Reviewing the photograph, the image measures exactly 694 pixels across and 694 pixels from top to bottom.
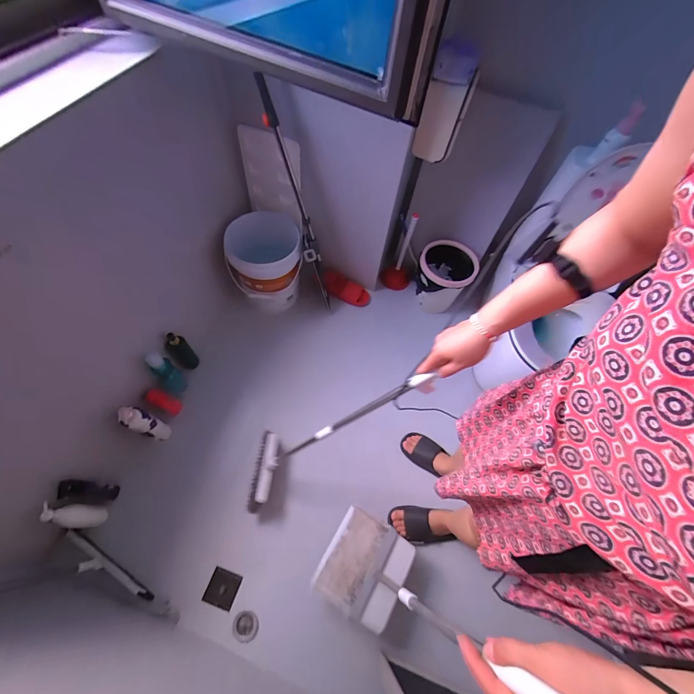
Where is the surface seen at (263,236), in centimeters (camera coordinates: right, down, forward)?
(-37.1, -48.8, 142.4)

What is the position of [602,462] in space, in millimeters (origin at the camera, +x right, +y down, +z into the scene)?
(253, 114, 319)

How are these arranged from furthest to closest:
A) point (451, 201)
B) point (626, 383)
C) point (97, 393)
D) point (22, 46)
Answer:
point (97, 393) > point (451, 201) > point (22, 46) > point (626, 383)

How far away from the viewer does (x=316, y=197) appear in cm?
128.4

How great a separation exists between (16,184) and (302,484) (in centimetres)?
136.4

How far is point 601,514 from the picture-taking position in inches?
12.83

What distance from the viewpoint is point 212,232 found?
1.343m

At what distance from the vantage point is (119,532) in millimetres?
1121

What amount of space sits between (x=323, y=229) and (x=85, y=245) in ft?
2.980

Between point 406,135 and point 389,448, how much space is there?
4.123ft

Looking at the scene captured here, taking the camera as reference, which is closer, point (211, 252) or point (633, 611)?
point (633, 611)

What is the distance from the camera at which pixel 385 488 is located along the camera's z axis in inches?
56.49

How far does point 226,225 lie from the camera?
135.9cm

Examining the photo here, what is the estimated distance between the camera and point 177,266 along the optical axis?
4.699 ft

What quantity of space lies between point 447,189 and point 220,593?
170.7cm

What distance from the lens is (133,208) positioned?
113.4 cm

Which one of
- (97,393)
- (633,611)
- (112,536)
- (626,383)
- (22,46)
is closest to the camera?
(626,383)

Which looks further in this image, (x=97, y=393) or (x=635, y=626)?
(x=97, y=393)

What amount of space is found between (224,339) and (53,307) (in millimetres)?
689

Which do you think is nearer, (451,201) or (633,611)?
(633,611)

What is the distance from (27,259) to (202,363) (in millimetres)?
700

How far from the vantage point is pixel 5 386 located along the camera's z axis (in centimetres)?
133.1

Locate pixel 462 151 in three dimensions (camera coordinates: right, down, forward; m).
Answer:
(0.434, -0.737, 1.216)
